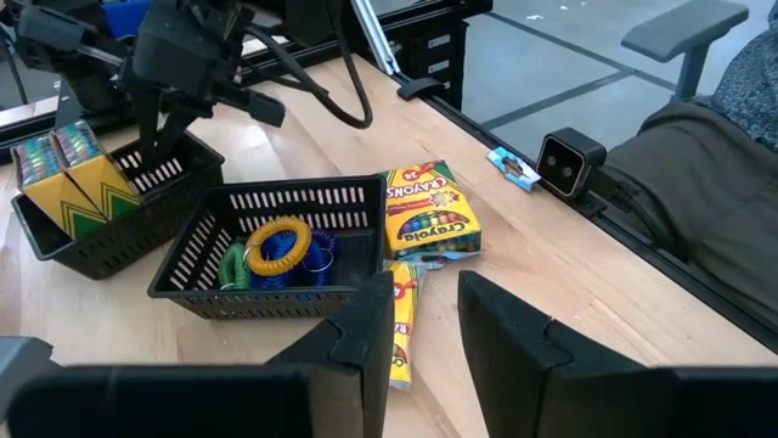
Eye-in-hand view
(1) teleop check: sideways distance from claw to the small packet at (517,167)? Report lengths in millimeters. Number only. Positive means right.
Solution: 112
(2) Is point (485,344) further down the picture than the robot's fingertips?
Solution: yes
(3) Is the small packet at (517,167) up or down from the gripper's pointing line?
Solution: down
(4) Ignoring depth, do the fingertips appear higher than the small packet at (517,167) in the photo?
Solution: no
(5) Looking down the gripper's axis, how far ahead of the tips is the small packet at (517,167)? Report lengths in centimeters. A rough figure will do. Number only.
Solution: 29
